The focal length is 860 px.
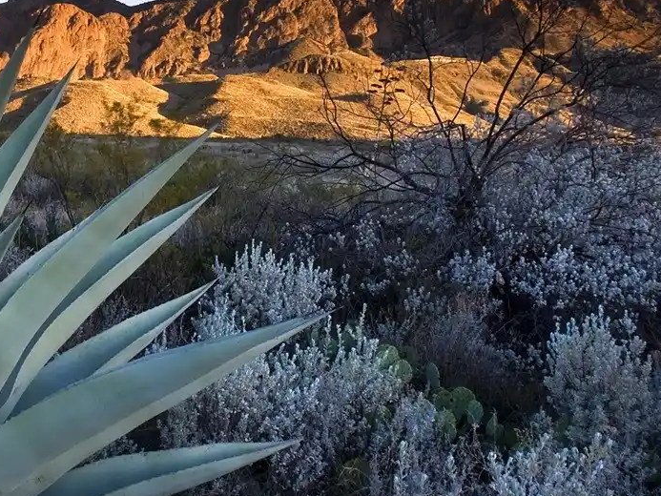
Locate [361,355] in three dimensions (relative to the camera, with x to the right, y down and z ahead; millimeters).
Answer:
(118, 514, 4289)

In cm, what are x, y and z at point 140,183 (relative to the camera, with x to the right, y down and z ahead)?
(-39, -13, 171)

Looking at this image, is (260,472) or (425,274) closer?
(260,472)

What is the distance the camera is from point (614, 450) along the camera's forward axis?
373 cm

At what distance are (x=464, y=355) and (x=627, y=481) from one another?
1475mm

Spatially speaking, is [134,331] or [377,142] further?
[377,142]

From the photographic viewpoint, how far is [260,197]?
27.4 feet

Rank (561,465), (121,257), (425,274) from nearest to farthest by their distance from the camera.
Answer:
1. (121,257)
2. (561,465)
3. (425,274)

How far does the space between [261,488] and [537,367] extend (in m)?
2.33

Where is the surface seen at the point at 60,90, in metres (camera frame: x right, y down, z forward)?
(-0.50, -0.29, 1.53)

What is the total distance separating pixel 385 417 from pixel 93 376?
7.91 ft

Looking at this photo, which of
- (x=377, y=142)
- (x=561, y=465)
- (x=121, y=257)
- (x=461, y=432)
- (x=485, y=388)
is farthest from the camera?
(x=377, y=142)

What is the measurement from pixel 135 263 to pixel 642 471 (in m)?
2.43

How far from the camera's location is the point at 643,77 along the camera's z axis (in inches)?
321

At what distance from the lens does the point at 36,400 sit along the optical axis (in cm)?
201

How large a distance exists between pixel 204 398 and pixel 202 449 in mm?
1499

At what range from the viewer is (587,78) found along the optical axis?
7670mm

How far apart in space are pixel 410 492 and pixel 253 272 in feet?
7.85

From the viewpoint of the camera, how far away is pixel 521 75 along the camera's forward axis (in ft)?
27.6

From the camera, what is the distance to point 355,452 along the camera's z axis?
3713mm

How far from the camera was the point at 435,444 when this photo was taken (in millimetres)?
3647

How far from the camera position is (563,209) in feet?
21.9

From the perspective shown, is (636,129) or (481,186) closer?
(481,186)
